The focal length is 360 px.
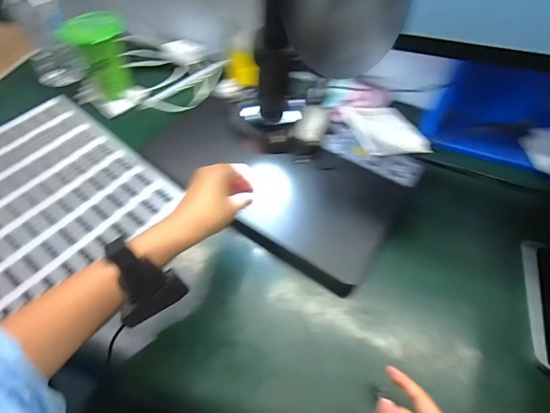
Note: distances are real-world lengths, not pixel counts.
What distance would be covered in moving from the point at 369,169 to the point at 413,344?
24.7cm

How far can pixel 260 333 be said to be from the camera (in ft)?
1.38

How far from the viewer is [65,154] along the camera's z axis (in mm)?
542

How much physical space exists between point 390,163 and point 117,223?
1.335 ft

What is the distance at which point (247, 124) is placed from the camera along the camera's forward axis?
16.17 inches

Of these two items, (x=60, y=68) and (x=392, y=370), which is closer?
(x=392, y=370)

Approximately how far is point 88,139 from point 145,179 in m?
0.14

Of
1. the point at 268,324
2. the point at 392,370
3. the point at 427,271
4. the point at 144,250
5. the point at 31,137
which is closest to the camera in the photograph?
the point at 144,250

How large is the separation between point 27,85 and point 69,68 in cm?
13.6

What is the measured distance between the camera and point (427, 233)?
51.6 cm

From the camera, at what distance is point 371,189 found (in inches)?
21.07

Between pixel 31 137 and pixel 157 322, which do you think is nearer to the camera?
pixel 157 322

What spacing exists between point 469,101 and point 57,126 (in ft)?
2.14

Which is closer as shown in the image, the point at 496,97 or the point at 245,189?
the point at 245,189

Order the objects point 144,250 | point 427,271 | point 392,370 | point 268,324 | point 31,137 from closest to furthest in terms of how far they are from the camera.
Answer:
point 144,250 → point 392,370 → point 268,324 → point 427,271 → point 31,137

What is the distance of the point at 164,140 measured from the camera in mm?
569

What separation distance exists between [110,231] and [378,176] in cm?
39.0

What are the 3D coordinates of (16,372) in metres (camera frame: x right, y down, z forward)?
(-0.194, 0.125, 0.255)

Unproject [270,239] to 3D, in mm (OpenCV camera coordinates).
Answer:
(-7, 46, 492)

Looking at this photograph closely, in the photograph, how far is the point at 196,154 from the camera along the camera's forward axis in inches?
21.71

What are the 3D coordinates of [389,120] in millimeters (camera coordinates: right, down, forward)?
(196, -147, 633)

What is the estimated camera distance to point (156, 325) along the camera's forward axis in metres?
0.41

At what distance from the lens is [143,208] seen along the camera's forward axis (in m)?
0.50
